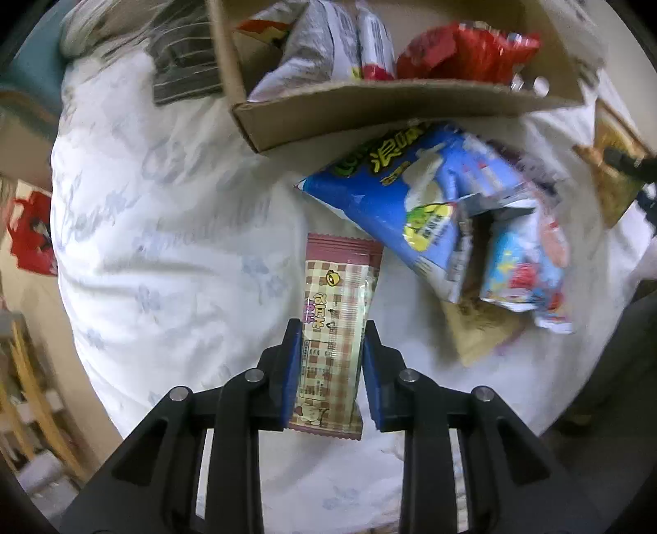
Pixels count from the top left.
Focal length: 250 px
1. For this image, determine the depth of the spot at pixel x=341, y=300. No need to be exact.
About 111 millimetres
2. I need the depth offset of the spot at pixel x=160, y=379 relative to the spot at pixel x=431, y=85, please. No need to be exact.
About 41 millimetres
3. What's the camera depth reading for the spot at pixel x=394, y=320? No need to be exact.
About 150 millimetres
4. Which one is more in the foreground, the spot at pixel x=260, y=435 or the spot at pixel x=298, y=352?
The spot at pixel x=298, y=352
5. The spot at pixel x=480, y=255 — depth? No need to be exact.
About 127 millimetres
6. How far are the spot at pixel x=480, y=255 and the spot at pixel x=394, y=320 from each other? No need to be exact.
About 66 millimetres
